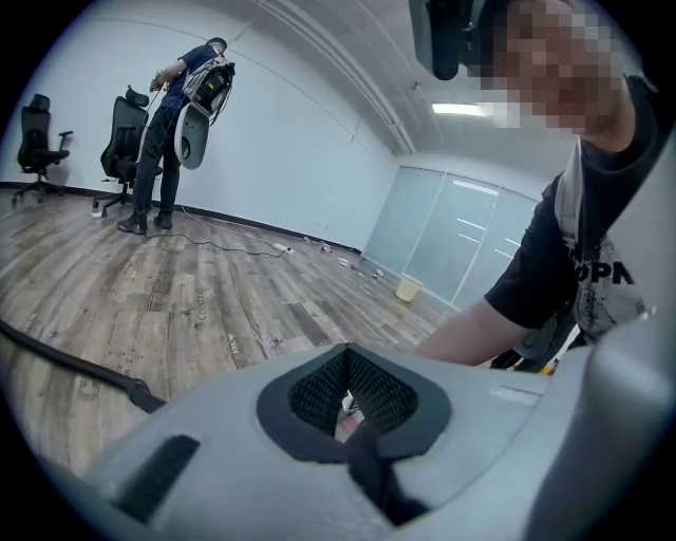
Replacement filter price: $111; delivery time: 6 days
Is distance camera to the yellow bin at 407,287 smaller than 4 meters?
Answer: Yes.
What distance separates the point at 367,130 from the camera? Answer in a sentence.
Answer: In camera coordinates, the point at 367,130 has a depth of 2.62 meters.
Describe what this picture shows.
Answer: A fisheye view of a room with a wood-look floor shows a person with a blurred face close to the camera on the right, another person standing by two black office chairs, and a grey device in the foreground.
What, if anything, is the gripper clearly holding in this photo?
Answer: Nothing that can be clearly seen
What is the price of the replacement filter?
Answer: $111
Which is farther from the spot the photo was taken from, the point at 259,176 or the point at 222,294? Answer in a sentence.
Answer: Out of the point at 259,176 and the point at 222,294, the one further from the camera is the point at 259,176.
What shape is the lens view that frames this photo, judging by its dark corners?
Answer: The view is roughly circular, with dark curved corners.
